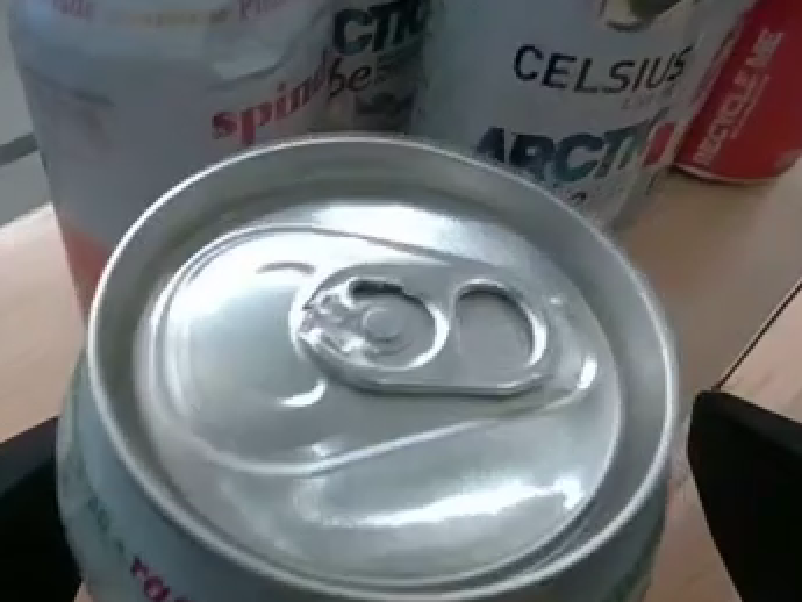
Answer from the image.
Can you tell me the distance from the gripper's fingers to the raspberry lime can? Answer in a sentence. It's 38 millimeters.
